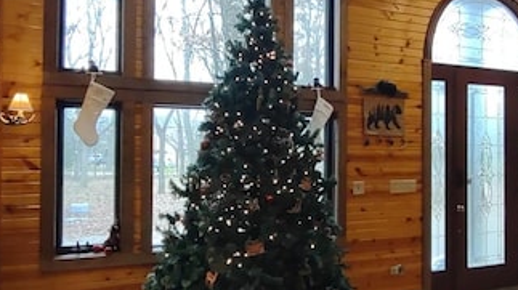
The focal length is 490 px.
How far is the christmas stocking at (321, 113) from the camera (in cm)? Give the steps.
Opposite edges: (325, 99), (314, 136)
True size ≈ 32.9 cm
Size in pixels = √((325 - 314)² + (136 - 99)²) = 39 px
Distance from the camera = focal length · true size / size in pixels = 490 · 32.9 / 39 = 413.4 cm
